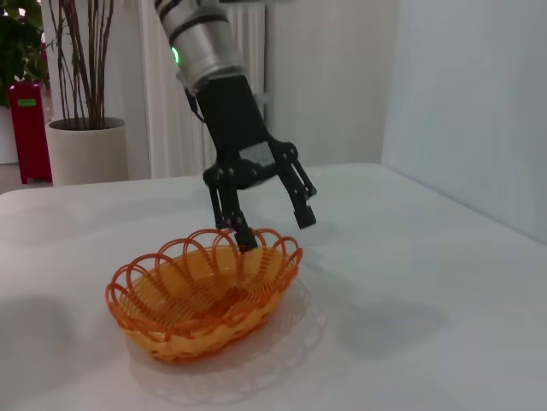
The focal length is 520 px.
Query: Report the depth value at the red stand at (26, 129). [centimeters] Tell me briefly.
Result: Depth: 274.0 centimetres.
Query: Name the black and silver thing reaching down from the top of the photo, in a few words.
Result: A robot arm with a gripper
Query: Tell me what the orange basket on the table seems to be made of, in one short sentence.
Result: The basket seems to be made of woven plastic.
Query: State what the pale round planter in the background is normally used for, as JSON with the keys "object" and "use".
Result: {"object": "planter", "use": "holding plants or decorative branches"}
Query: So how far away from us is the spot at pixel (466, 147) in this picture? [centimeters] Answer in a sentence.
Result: That's 69.5 centimetres.
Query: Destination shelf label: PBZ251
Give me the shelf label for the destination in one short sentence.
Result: The destination shelf label is PBZ251.
